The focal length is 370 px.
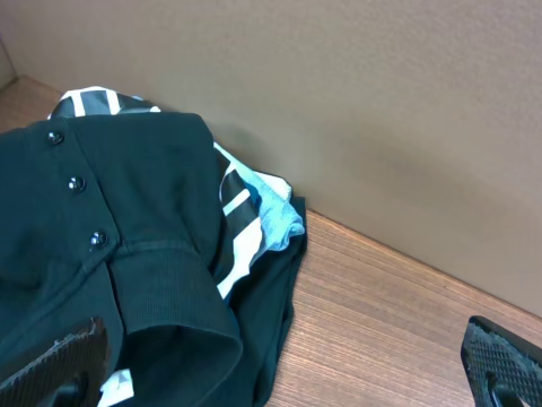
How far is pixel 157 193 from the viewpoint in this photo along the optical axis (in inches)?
10.71

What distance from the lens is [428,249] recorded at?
0.453m

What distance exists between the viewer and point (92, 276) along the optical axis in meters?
0.241

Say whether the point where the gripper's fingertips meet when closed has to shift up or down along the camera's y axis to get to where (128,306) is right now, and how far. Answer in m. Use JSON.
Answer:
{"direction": "down", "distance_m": 0.028}

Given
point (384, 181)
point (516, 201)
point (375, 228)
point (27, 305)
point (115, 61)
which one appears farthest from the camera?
point (375, 228)

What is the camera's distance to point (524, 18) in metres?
0.207

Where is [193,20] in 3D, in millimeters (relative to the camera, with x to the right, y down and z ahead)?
(-66, -156, 315)

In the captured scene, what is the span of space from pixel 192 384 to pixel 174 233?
11.4cm

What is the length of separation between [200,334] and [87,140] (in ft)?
0.540

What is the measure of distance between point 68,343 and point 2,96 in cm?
54.4

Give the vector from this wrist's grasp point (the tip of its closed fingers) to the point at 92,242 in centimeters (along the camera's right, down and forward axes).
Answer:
(-12.0, -0.9, 14.8)

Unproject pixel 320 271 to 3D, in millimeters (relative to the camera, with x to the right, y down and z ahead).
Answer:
(62, 86, 458)

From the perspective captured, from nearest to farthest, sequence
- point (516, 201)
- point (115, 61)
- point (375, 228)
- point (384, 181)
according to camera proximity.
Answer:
point (516, 201) < point (384, 181) < point (115, 61) < point (375, 228)

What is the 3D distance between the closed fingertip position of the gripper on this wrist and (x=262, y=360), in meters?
0.293

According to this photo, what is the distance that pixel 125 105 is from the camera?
0.327 metres

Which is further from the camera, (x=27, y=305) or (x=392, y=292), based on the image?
(x=392, y=292)

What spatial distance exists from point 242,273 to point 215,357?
0.087 meters

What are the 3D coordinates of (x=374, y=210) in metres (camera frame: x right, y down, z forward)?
(0.123, 0.009, 0.430)

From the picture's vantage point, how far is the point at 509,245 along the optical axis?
38.1 cm

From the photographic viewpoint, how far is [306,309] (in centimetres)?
43.1

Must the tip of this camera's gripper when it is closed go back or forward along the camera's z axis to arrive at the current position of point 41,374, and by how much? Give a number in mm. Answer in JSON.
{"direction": "back", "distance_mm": 23}

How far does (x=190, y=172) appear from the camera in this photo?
294mm

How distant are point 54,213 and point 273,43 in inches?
8.09

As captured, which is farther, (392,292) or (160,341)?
(392,292)

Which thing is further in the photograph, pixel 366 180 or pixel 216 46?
pixel 366 180

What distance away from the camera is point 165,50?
360 millimetres
